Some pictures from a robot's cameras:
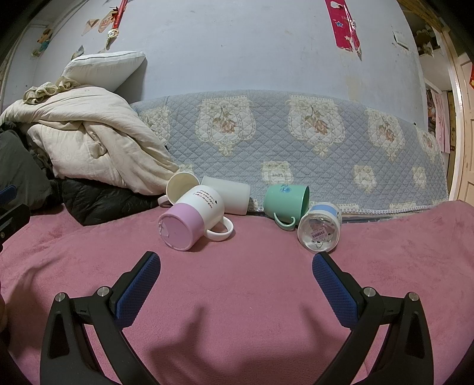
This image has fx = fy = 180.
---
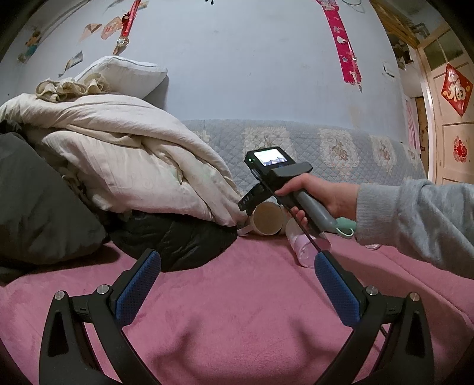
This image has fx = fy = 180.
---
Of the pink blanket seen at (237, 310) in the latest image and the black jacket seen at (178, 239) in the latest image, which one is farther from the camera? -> The black jacket.
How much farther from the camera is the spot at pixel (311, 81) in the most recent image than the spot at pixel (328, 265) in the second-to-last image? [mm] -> 559 mm.
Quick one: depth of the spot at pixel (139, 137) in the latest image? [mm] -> 297 mm.
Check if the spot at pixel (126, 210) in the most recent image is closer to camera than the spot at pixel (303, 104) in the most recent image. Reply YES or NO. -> YES.
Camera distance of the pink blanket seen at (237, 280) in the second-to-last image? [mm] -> 218 mm.
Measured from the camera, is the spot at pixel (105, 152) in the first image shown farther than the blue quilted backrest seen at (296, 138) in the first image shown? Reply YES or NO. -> NO.
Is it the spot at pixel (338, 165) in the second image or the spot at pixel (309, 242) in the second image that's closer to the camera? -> The spot at pixel (309, 242) in the second image.
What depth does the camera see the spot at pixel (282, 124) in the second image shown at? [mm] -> 622 mm.
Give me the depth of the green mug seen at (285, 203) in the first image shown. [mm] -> 370 mm.
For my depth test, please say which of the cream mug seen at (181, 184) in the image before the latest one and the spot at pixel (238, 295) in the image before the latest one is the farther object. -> The cream mug seen at (181, 184) in the image before the latest one.
